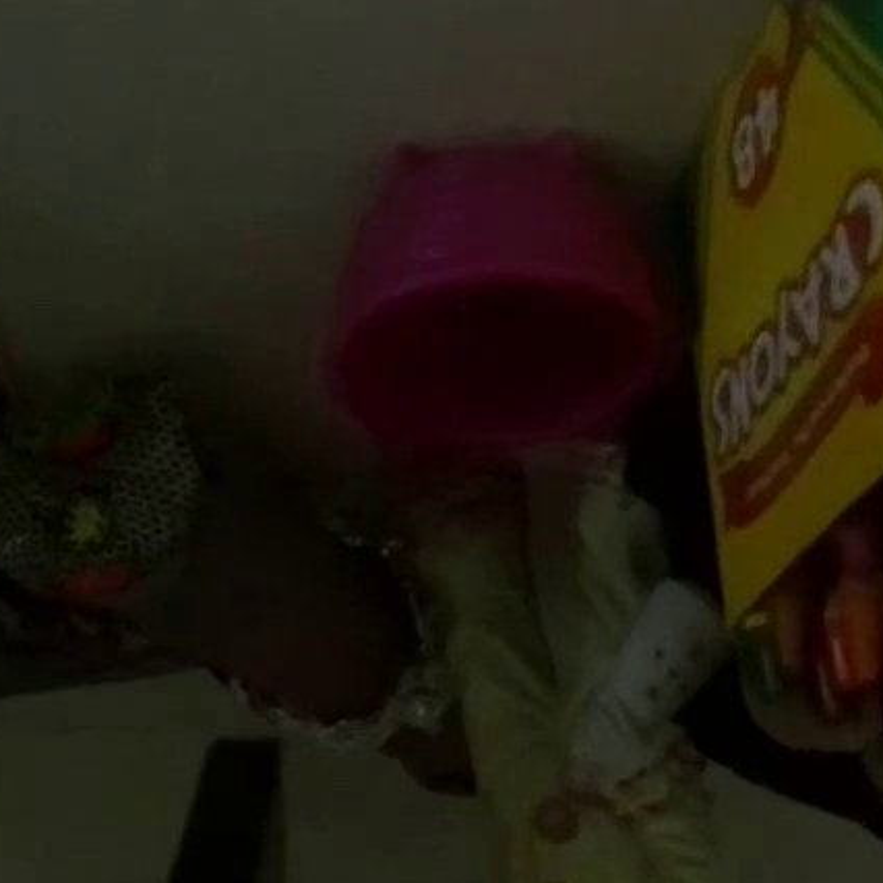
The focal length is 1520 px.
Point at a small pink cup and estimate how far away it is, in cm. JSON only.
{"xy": [495, 346], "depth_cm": 27.5}
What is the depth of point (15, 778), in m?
0.53
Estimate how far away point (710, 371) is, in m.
0.24
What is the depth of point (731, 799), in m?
0.56
